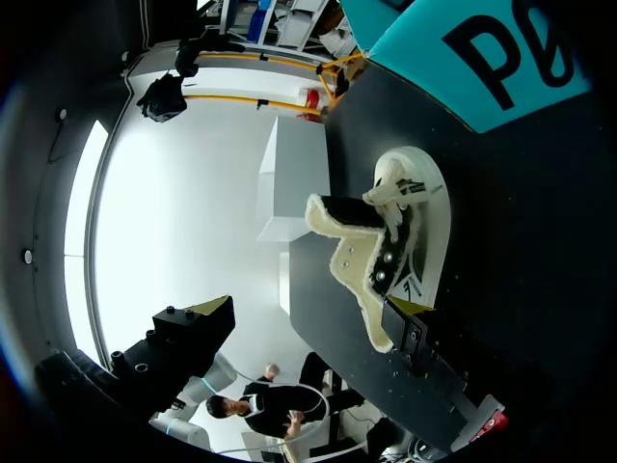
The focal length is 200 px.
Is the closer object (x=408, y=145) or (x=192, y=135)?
(x=408, y=145)

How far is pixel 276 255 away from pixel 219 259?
1.549 ft

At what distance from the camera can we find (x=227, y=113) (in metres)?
1.593

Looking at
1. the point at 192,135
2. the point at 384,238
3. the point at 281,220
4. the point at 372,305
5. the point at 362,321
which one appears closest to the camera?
the point at 384,238

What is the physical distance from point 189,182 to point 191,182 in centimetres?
1.8

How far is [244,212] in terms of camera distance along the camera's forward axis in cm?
160.1

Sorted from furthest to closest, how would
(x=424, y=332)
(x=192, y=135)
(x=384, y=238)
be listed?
(x=192, y=135) → (x=384, y=238) → (x=424, y=332)

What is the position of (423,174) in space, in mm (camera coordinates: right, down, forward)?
(120, -58, 187)

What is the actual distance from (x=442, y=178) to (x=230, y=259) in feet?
5.187

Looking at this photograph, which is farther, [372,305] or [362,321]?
[362,321]

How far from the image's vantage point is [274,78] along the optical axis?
5.494ft

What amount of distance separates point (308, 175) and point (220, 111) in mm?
1702

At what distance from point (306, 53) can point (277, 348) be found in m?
2.948

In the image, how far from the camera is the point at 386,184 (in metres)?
0.191

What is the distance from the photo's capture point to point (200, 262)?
1441 millimetres

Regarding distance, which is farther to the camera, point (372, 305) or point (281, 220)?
point (281, 220)

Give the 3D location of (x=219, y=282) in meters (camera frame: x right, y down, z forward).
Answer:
(-0.728, 0.426, 1.480)

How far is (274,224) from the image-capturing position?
19.85 inches

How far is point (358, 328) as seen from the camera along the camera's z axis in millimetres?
348

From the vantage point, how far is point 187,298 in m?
1.376

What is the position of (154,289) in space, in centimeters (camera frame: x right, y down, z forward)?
(-130.0, 50.9, 128.0)

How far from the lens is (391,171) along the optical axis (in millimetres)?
190

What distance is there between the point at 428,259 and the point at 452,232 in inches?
1.74
